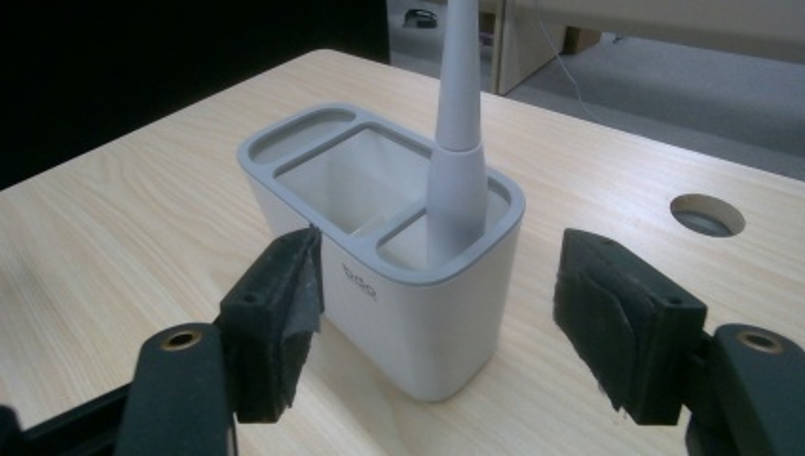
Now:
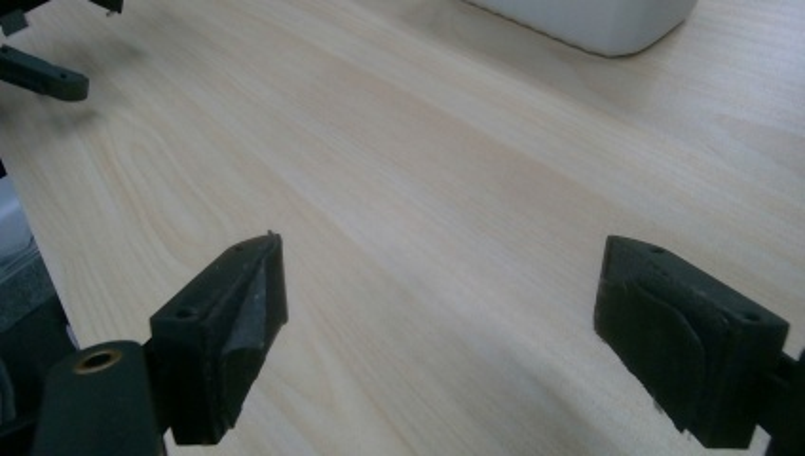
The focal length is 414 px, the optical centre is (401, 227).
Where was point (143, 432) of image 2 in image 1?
on the gripper
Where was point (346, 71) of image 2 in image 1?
hidden
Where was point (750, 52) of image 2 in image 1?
[536, 402]
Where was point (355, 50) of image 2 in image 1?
hidden
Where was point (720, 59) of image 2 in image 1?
[513, 409]
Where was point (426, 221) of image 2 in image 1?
out of view
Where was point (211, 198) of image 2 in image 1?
out of view
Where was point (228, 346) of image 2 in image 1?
on the gripper
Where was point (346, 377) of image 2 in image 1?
out of view
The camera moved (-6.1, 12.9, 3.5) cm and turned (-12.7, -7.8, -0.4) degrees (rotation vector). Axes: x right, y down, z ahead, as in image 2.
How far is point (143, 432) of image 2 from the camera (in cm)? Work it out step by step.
Match in image 1: it moves with the camera, so can't triangulate
Estimated depth ≈ 4.9 cm
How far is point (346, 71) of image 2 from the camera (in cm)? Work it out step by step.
Match in image 1: hidden, so can't triangulate
Estimated depth ≈ 24.3 cm
